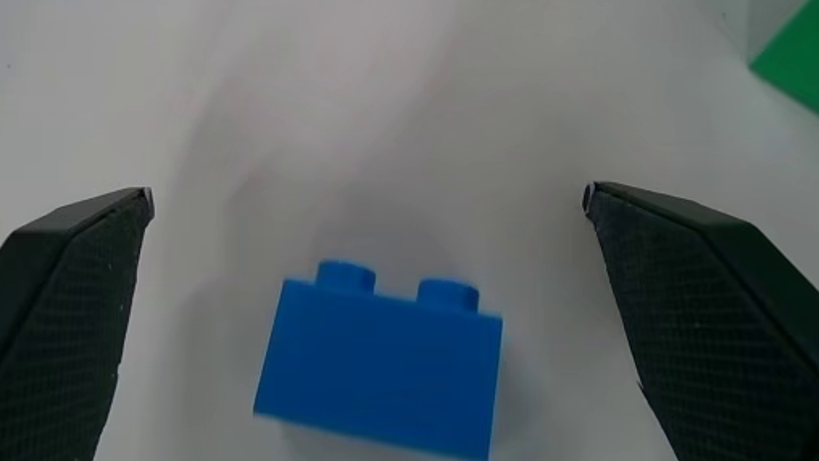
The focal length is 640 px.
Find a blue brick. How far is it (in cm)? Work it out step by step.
Location: (381, 368)
Edge pixels: (273, 331), (495, 378)
Apparent span = sqrt((495 - 273)^2 + (378 - 331)^2) = 227 px
Real span: about 3.2 cm
Distance = focal length * real span / apparent span = 640 * 3.2 / 227 = 9.0 cm
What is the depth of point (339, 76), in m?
0.131
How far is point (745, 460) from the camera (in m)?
0.065
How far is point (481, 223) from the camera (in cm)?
11.3
